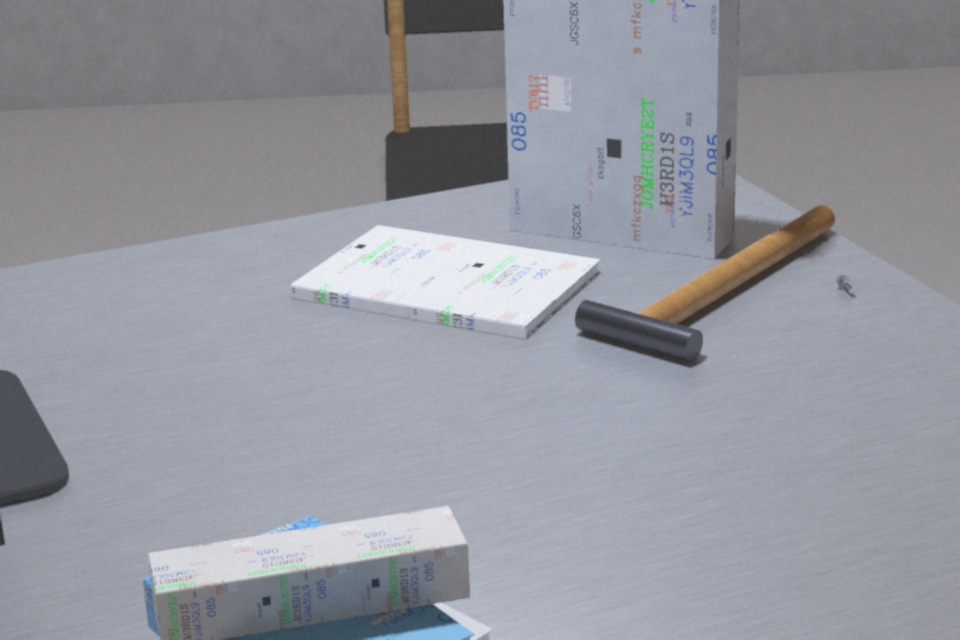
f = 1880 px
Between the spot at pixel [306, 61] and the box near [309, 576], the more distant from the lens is the spot at pixel [306, 61].
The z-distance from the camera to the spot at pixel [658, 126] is 1.70 m.
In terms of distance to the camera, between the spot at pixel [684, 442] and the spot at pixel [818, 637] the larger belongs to the spot at pixel [684, 442].
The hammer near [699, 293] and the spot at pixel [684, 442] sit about 0.24 m from each other.
